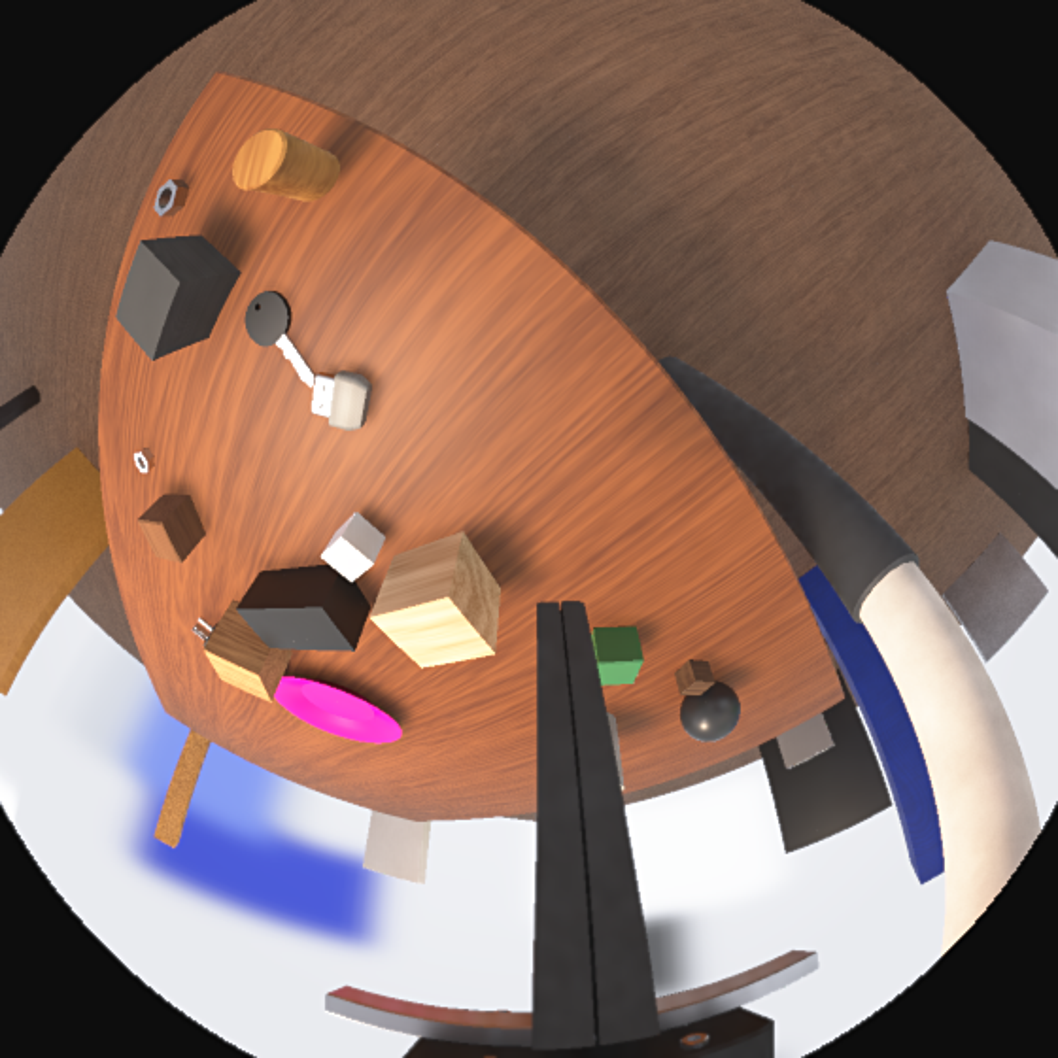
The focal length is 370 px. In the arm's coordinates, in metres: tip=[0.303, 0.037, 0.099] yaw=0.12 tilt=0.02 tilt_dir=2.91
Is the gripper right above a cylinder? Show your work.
Cylinder: pixel (299, 187)
Going straight down, the gripper lands at: (549, 474)
Gap right in the image ≈ -0.097 m
Gap up in the image ≈ 0.148 m
Image right, in the arm's axes = (cos(yaw), sin(yaw)) = (cos(0.12), sin(0.12)) = (0.993, 0.120)
Image up, in the arm's axes = (-sin(yaw), cos(yaw)) = (-0.120, 0.993)
Move = gap right * image right + gap up * image up = -0.097 * (0.993, 0.120) + 0.148 * (-0.120, 0.993) = (-0.114, 0.135) m
New position = tip + move = (0.303, 0.037) + (-0.114, 0.135) = (0.189, 0.172) m
Distance to move = sqrt((-0.114)^2 + 0.135^2) = 0.177 m
Lined up (within 0.02 m)? 0.177 >= 0.02, so no
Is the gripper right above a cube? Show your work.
Cube: pixel (439, 603)
Going straight down, the gripper lands at: (549, 474)
Gap right in the image ≈ -0.052 m
Gap up in the image ≈ -0.040 m
Image right, in the arm's axes = (cos(yaw), sin(yaw)) = (cos(0.12), sin(0.12)) = (0.993, 0.120)
Image up, in the arm's axes = (-sin(yaw), cos(yaw)) = (-0.120, 0.993)
Move = gap right * image right + gap up * image up = -0.052 * (0.993, 0.120) + (-0.040) * (-0.120, 0.993) = (-0.047, -0.046) m
New position = tip + move = (0.303, 0.037) + (-0.047, -0.046) = (0.256, -0.009) m
Distance to move = sqrt((-0.047)^2 + (-0.046)^2) = 0.066 m
Lined up (within 0.02 m)? 0.066 >= 0.02, so no
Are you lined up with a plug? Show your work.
Plug: pixel (342, 399)
Going straight down, the gripper lands at: (549, 474)
Gap right in the image ≈ -0.095 m
Gap up in the image ≈ 0.049 m
Image right, in the arm's axes = (cos(yaw), sin(yaw)) = (cos(0.12), sin(0.12)) = (0.993, 0.120)
Image up, in the arm's axes = (-sin(yaw), cos(yaw)) = (-0.120, 0.993)
Move = gap right * image right + gap up * image up = -0.095 * (0.993, 0.120) + 0.049 * (-0.120, 0.993) = (-0.100, 0.037) m
New position = tip + move = (0.303, 0.037) + (-0.100, 0.037) = (0.203, 0.074) m
Distance to move = sqrt((-0.100)^2 + 0.037^2) = 0.107 m
Lined up (within 0.02 m)? 0.107 >= 0.02, so no
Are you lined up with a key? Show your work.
Key: pixel (276, 329)
Going straight down, the gripper lands at: (549, 474)
Gap right in the image ≈ -0.129 m
Gap up in the image ≈ 0.088 m
Image right, in the arm's axes = (cos(yaw), sin(yaw)) = (cos(0.12), sin(0.12)) = (0.993, 0.120)
Image up, in the arm's axes = (-sin(yaw), cos(yaw)) = (-0.120, 0.993)
Move = gap right * image right + gap up * image up = -0.129 * (0.993, 0.120) + 0.088 * (-0.120, 0.993) = (-0.139, 0.072) m
New position = tip + move = (0.303, 0.037) + (-0.139, 0.072) = (0.164, 0.109) m
Distance to move = sqrt((-0.139)^2 + 0.072^2) = 0.157 m
Lined up (within 0.02 m)? 0.157 >= 0.02, so no
